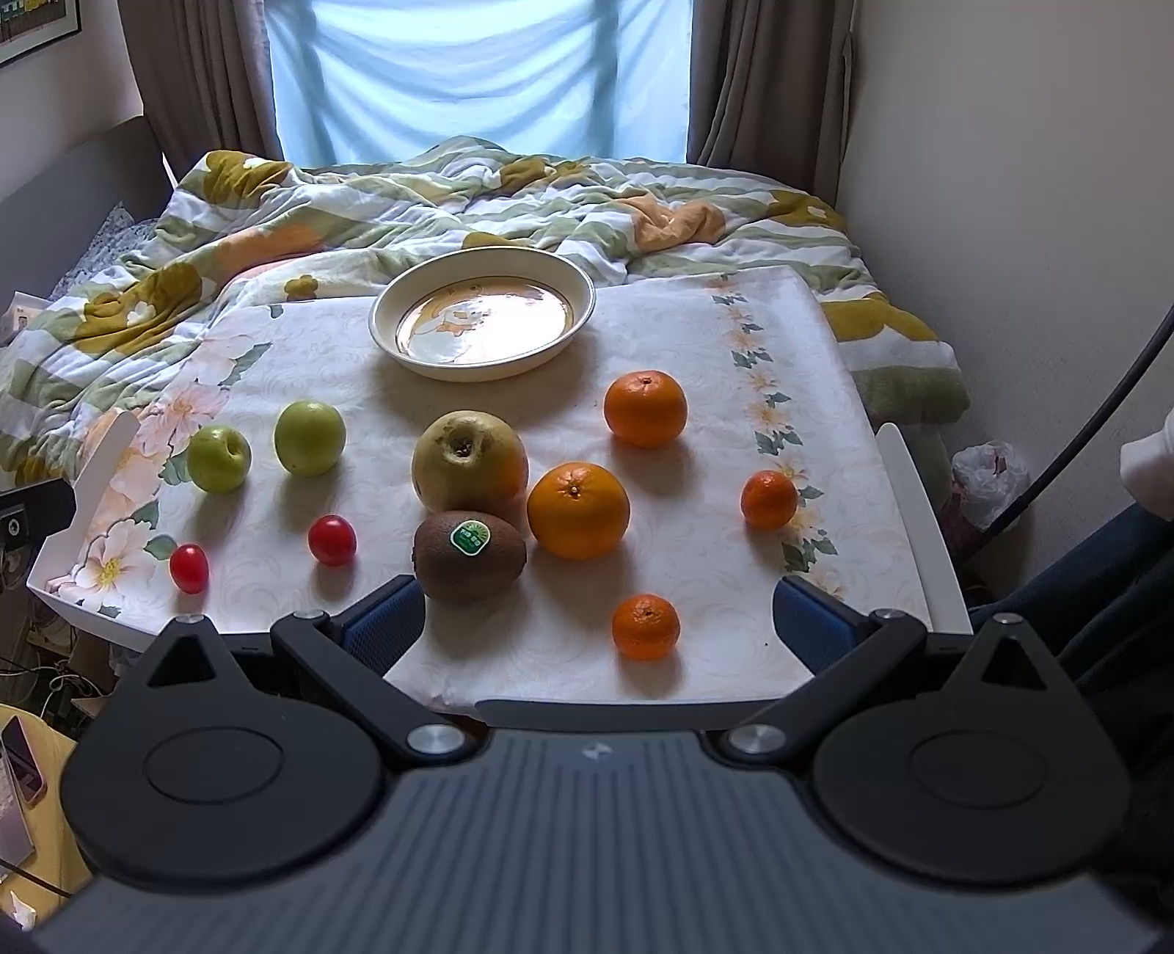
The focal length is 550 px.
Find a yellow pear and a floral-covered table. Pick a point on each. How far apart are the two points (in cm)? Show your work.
Yellow pear: at (469, 461), depth ~ 29.7 cm
Floral-covered table: at (698, 352), depth ~ 44.9 cm
Offset in the image plane ~ 17.9 cm
Depth offset = 44.9 - 29.7 = 15.2 cm
Straight-line distance = sqrt(offset in the image plane**2 + depth offset**2) = sqrt(17.9**2 + 15.2**2) = 23.5 cm
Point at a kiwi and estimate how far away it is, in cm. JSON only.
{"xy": [469, 553], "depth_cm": 27.2}
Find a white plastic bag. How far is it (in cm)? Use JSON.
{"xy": [986, 478], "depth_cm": 68.5}
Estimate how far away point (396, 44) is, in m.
1.180
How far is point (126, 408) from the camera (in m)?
0.665
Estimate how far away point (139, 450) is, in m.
0.359
